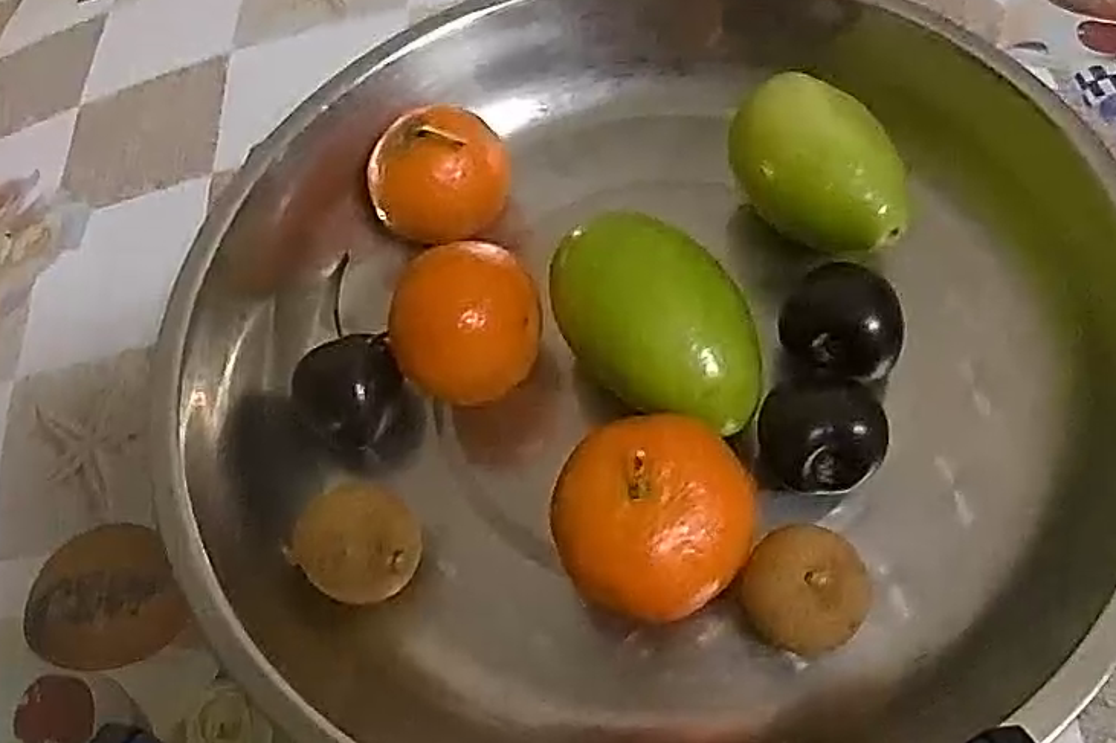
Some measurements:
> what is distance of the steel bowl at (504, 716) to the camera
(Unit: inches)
7.5 in
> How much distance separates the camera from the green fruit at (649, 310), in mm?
191 mm
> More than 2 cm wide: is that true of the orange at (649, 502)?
yes
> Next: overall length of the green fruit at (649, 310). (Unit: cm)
5.6 cm
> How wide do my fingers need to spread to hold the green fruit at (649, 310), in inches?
1.4 in
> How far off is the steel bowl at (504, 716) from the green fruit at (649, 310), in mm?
90 mm
